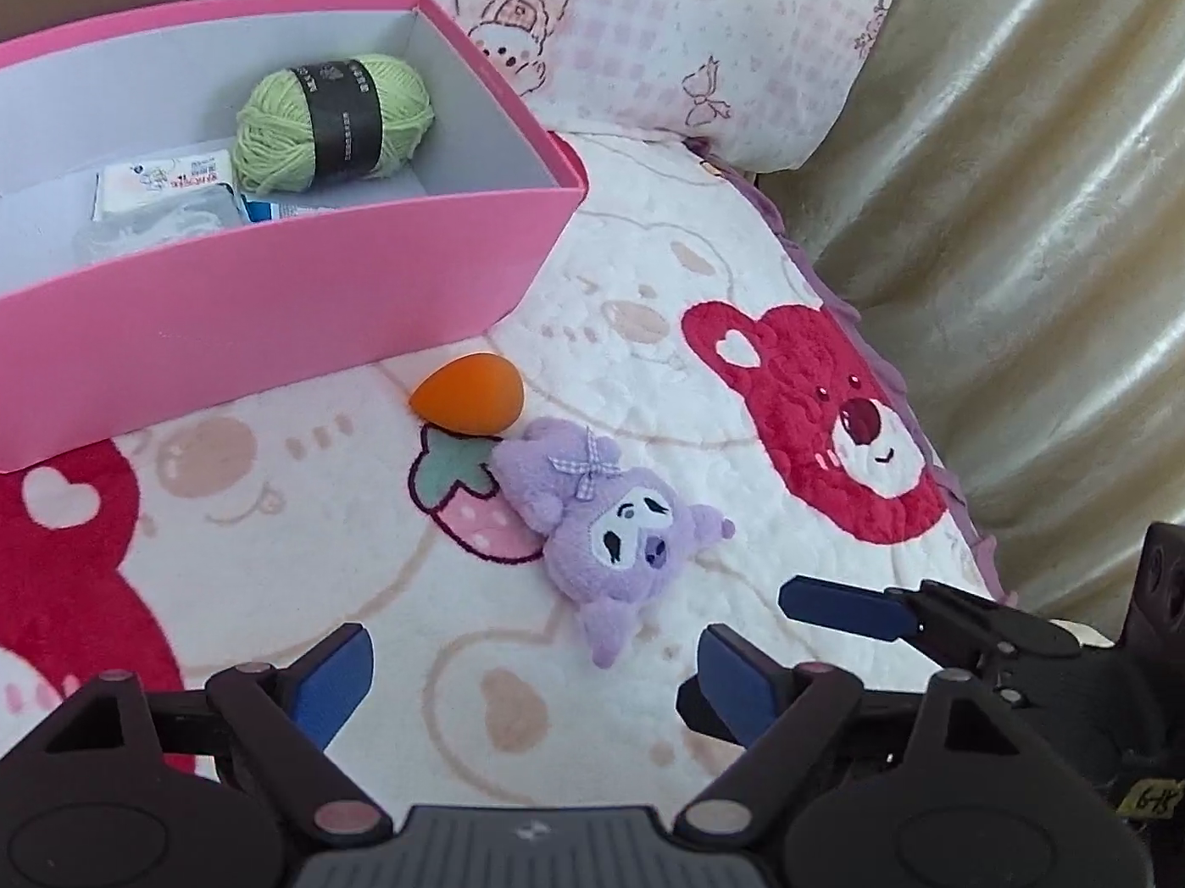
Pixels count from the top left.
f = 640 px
Question: Reading the photo row by row from the top, which of the orange egg-shaped toy at 473,397 or the purple plush toy at 619,535 would you reach first?
Answer: the orange egg-shaped toy

Question: A graduated filter darkens the photo progressively toward its bottom edge. Which of the purple plush toy at 619,535 or the orange egg-shaped toy at 473,397 gets darkened more?
Answer: the purple plush toy

